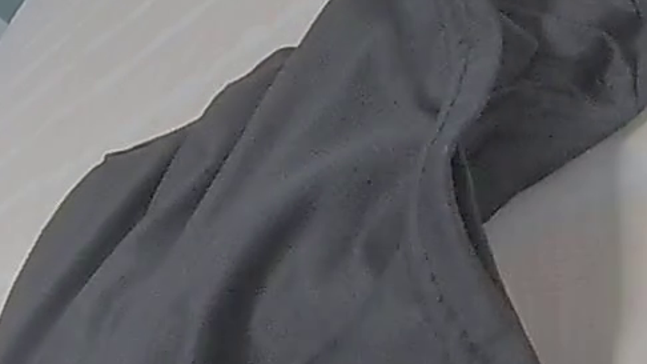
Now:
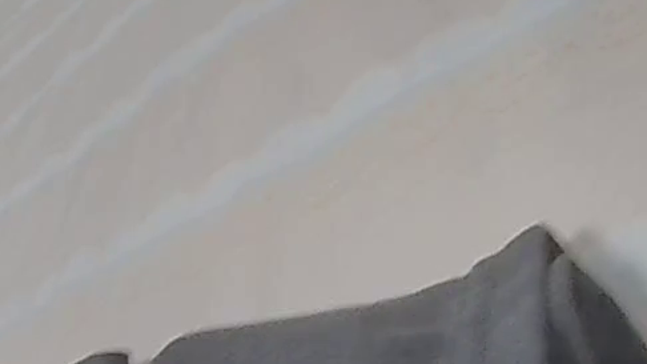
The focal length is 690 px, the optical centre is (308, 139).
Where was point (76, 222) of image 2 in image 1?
[244, 17]
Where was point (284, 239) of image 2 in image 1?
out of view
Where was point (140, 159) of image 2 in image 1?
out of view
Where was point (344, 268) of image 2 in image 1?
out of view
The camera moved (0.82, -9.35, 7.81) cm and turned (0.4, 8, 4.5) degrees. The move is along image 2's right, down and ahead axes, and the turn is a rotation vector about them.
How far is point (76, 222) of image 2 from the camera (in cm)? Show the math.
Match in image 1: (244, 17)
Lens distortion: too large to triangulate
Depth by eye ~ 28.4 cm
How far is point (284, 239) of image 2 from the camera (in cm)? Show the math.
Match in image 1: out of view, so can't triangulate
Depth by eye ~ 19.0 cm
